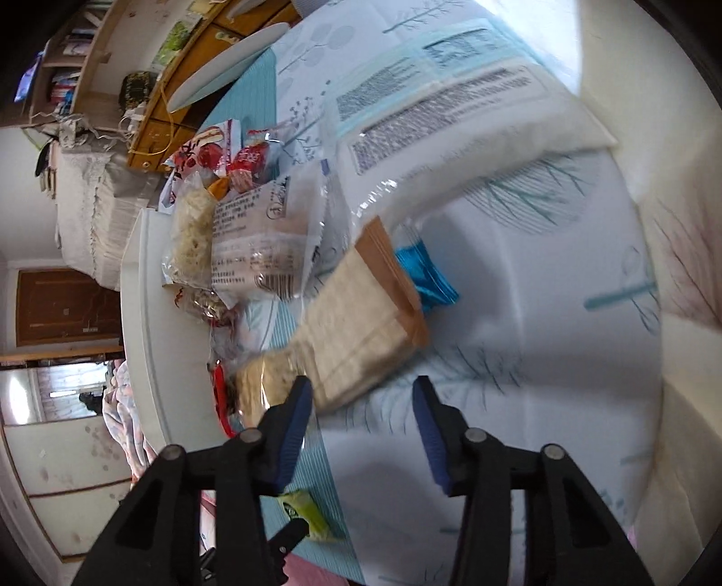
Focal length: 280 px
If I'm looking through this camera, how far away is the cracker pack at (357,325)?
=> 0.134 m
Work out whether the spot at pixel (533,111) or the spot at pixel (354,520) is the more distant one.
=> the spot at pixel (354,520)
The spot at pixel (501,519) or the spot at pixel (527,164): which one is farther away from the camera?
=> the spot at pixel (527,164)
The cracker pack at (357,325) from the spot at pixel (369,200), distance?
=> 0.065 m
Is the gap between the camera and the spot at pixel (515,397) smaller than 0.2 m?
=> yes
